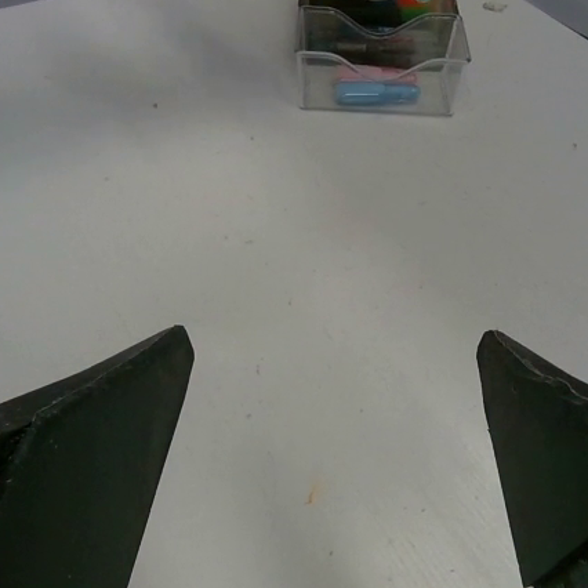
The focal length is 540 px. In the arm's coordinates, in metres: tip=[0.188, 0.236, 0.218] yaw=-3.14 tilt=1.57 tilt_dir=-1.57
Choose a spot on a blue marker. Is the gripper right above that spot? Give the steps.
Blue marker: pixel (351, 94)
Where the gripper would land: (322, 534)
Gap right in the picture ≈ 0.010 m
Gap up in the picture ≈ 0.394 m
Picture right, in the arm's axes = (cos(yaw), sin(yaw)) = (cos(-3.14), sin(-3.14)) = (-1.000, -0.002)
Picture up, in the arm's axes = (-sin(yaw), cos(yaw)) = (0.002, -1.000)
Move = gap right × picture right + gap up × picture up = 0.010 × (-1.000, -0.002) + 0.394 × (0.002, -1.000) = (-0.009, -0.394) m
New position = tip + move = (0.188, 0.236) + (-0.009, -0.394) = (0.179, -0.158) m
Length of the move = √((-0.009)² + (-0.394)²) = 0.394 m
Lined up (within 0.02 m)? 0.394 ≥ 0.02, so no
